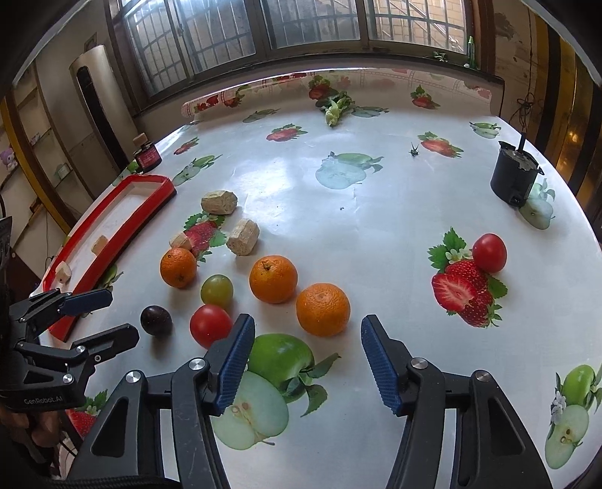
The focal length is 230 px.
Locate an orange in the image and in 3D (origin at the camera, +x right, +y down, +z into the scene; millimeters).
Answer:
(323,309), at (9, 30, 134)

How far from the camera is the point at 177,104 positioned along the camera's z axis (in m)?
1.299

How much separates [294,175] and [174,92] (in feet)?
6.345

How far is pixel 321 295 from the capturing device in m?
0.139

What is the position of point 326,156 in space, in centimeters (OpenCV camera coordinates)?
(2.7, -14.2, 29.7)

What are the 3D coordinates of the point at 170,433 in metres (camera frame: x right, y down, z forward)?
(-0.102, 0.130, 0.113)

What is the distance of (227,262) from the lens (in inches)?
8.08

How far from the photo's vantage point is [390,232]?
19.8cm

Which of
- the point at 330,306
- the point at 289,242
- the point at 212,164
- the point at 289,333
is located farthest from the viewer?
the point at 212,164

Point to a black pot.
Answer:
(513, 179)

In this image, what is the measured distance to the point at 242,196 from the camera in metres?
0.267

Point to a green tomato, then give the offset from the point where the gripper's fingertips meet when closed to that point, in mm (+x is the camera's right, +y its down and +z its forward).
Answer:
(216, 290), offset (-68, -13, 33)

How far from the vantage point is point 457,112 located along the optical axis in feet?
1.274

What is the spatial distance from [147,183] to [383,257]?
1.366ft

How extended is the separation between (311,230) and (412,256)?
93 mm

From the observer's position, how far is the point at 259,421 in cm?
12.0

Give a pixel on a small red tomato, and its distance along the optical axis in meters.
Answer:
[489,252], 0.141 meters

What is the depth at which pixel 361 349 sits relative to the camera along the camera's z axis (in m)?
0.141

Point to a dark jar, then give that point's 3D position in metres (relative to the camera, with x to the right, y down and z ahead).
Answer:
(147,154), at (-0.364, -0.238, 0.395)

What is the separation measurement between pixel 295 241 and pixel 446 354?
15.5 cm

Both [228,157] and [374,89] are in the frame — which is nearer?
[228,157]

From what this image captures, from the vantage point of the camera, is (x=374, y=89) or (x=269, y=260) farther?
(x=374, y=89)
